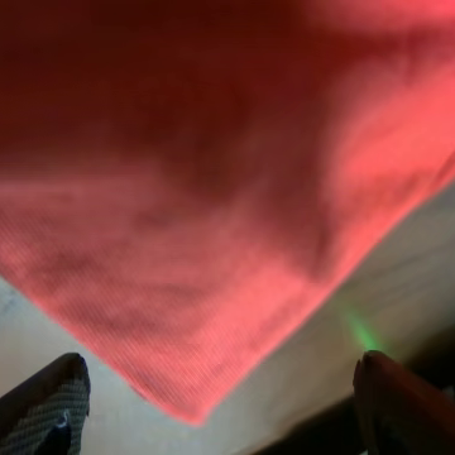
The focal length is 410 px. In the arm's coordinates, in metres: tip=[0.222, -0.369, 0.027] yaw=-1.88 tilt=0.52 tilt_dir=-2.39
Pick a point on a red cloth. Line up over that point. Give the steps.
Red cloth: pixel (195, 190)
Where the gripper would land: (163, 270)
Error right in the picture ≈ 0.011 m
Error up in the picture ≈ 0.025 m
Picture right, in the arm's axes = (cos(yaw), sin(yaw)) = (cos(-1.88), sin(-1.88)) = (-0.304, -0.953)
Picture up, in the arm's axes = (-sin(yaw), cos(yaw)) = (0.953, -0.304)
Move = error right × picture right + error up × picture up = 0.011 × (-0.304, -0.953) + 0.025 × (0.953, -0.304) = (0.020, -0.018) m
New position = tip + move = (0.222, -0.369) + (0.020, -0.018) = (0.242, -0.387) m
Distance to move = √(0.020² + (-0.018)²) = 0.027 m
Lined up to begin with (within 0.02 m)? 0.027 ≥ 0.02, so no
